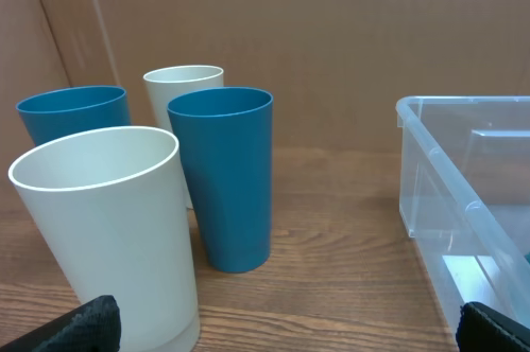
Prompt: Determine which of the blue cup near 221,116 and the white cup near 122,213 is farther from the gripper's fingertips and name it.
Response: the blue cup

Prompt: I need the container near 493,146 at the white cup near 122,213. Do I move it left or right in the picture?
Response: left

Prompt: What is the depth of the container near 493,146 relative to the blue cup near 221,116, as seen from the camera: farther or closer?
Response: farther

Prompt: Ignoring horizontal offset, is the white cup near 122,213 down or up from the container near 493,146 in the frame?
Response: down

